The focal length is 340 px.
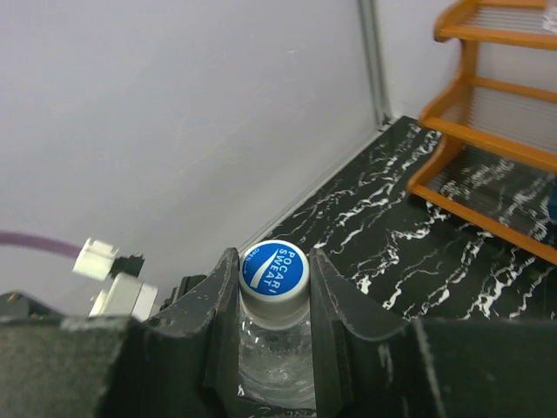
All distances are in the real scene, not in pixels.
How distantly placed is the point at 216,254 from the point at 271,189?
0.194 metres

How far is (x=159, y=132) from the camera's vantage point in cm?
56.7

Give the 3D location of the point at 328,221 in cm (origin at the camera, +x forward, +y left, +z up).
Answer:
(71.4, -9.7, -1.9)

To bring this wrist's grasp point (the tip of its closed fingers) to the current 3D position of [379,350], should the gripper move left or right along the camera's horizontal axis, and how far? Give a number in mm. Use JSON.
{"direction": "right", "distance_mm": 16}

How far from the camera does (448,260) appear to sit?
0.577 metres

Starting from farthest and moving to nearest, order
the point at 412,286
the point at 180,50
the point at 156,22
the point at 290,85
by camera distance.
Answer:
1. the point at 290,85
2. the point at 412,286
3. the point at 180,50
4. the point at 156,22

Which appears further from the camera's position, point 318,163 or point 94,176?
point 318,163

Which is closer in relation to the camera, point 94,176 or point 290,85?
point 94,176

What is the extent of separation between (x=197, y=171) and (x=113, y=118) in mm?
173

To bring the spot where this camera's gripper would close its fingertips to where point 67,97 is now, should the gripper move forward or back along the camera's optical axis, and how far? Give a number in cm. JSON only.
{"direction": "forward", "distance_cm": 32.0}

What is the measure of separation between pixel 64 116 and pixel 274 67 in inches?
14.18

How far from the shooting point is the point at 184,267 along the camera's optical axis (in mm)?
734

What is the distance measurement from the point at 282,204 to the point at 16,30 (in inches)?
22.09

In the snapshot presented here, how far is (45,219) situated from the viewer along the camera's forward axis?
1.718 ft

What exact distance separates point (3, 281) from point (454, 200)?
785mm

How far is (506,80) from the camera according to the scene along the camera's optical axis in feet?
1.889

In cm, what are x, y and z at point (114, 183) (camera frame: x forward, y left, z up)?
(56.0, 27.7, 4.9)

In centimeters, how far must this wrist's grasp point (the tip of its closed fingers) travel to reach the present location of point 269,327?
3.0

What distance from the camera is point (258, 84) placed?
0.633m

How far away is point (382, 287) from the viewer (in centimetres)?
58.6

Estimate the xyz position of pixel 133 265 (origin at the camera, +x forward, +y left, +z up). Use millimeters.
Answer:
(197, 86, -30)

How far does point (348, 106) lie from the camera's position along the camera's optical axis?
0.802 meters

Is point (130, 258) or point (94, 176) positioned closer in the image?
point (130, 258)

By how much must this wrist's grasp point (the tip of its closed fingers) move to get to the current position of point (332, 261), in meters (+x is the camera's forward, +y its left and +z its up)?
(0.501, -0.099, -0.074)

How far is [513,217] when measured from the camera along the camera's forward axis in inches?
23.10

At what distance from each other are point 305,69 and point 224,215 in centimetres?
34.2

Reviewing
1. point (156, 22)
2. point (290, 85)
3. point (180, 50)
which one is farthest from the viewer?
point (290, 85)
